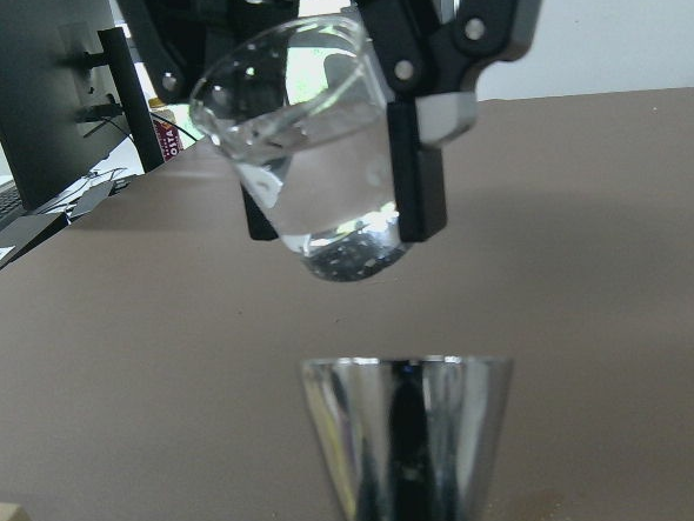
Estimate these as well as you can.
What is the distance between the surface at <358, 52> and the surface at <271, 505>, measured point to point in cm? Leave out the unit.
26.8
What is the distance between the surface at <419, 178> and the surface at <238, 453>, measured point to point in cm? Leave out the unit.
27.3
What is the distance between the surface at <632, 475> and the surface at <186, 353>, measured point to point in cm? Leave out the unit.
33.6
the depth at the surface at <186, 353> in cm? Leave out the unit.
46.0
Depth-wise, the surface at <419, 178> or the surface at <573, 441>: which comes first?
surface at <419, 178>
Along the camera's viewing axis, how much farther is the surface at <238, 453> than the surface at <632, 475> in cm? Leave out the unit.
5.4
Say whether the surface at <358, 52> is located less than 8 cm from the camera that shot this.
nope
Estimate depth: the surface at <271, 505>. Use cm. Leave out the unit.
31.5
